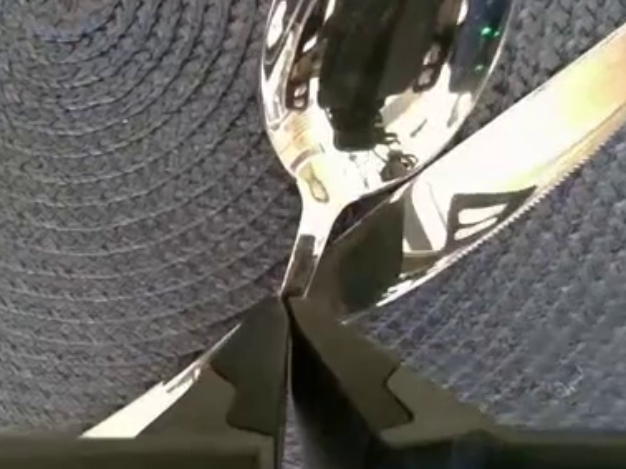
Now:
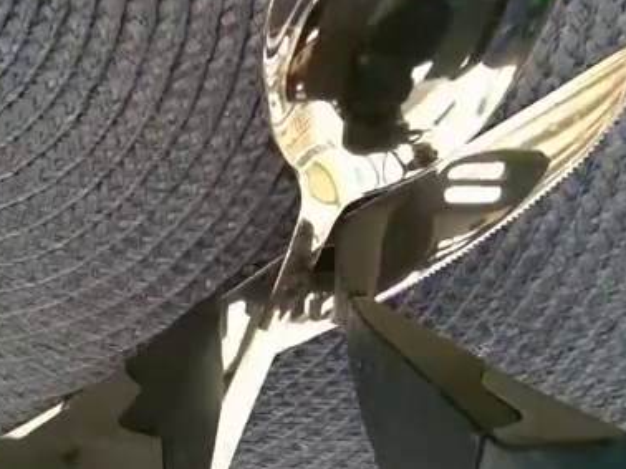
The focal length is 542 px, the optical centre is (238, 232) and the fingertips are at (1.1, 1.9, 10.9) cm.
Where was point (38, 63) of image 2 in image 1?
[186, 96]
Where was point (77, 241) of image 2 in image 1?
[198, 257]
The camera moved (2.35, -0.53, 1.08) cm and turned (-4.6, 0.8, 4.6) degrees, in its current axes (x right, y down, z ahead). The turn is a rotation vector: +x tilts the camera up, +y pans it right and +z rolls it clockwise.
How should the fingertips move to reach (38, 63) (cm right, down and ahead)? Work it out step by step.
Same point in image 1: (186, 96)
Lens distortion: small
Without the rotation = (186, 96) rotated by (4.6, -0.8, -4.6) degrees = (164, 54)
Parallax in x = 164 - 38 = 126 px
Pixels from centre = 164 - 238 = -74 px
Depth = (focal length * move right - pixels from centre * move ahead) / parallax = (542 * 2.35 - (-74) * 1.08) / 126 = (1273.7 - (-79.92)) / 126 = 1353.62 / 126 = 10.7 cm
Right of the camera = (x - centre x) * depth / focal length = (38 - 238) * 10.7 / 542 = -3.9 cm
Down from the camera = (y - centre y) * depth / focal length = (63 - 232) * 10.7 / 542 = -3.3 cm
Offset = (right, down, depth) - fingertips = (-3.9, -3.3, 10.7) - (1.1, 1.9, 10.9) = (-5.0, -5.2, -0.2) cm
Between the fingers? no
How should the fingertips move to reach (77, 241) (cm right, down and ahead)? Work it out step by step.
Same point in image 1: (198, 257)
Lens distortion: small
Without the rotation = (198, 257) rotated by (4.6, -0.8, -4.6) degrees = (191, 217)
Parallax in x = 191 - 77 = 114 px
Pixels from centre = 191 - 238 = -47 px
Depth = (focal length * move right - pixels from centre * move ahead) / parallax = (542 * 2.35 - (-47) * 1.08) / 114 = (1273.7 - (-50.76)) / 114 = 1324.46 / 114 = 11.6 cm
Right of the camera = (x - centre x) * depth / focal length = (77 - 238) * 11.6 / 542 = -3.4 cm
Down from the camera = (y - centre y) * depth / focal length = (241 - 232) * 11.6 / 542 = 0.2 cm
Offset = (right, down, depth) - fingertips = (-3.4, 0.2, 11.6) - (1.1, 1.9, 10.9) = (-4.5, -1.7, 0.7) cm
Between the fingers? maybe
